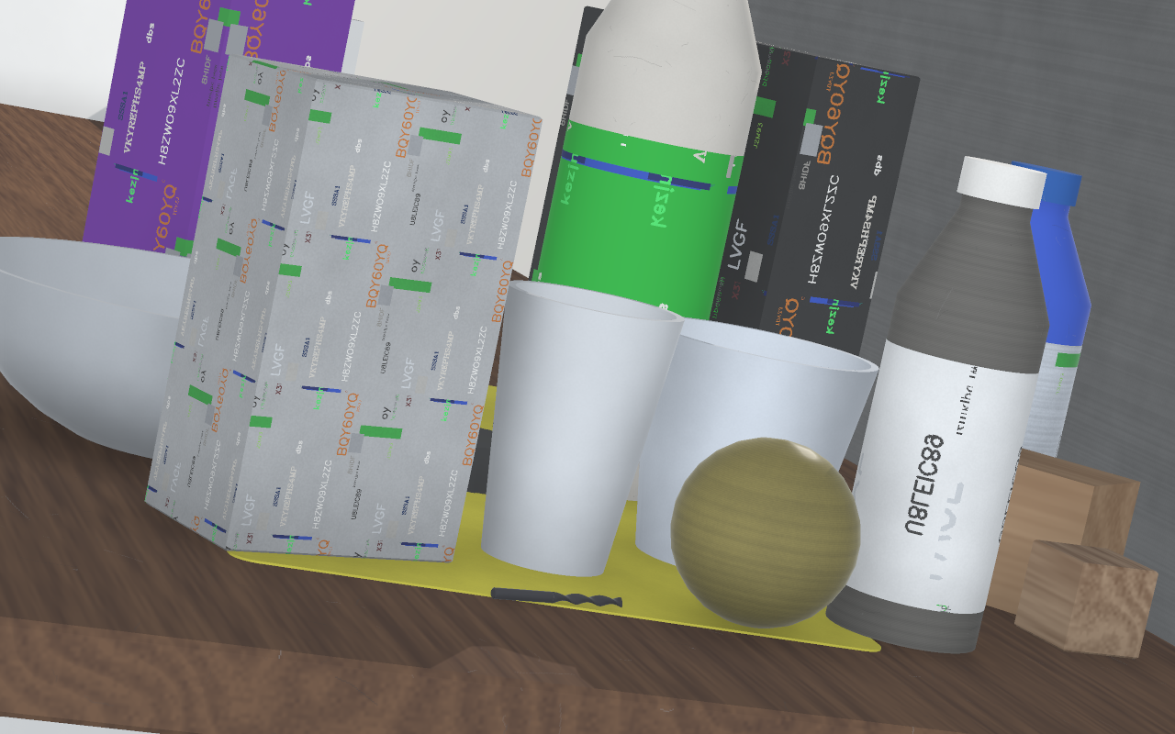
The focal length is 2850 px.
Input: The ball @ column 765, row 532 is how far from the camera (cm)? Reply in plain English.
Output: Depth: 96.7 cm.
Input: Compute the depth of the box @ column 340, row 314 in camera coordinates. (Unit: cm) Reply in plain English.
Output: Around 95.3 cm.
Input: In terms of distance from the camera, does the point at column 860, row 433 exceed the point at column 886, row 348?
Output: Yep.
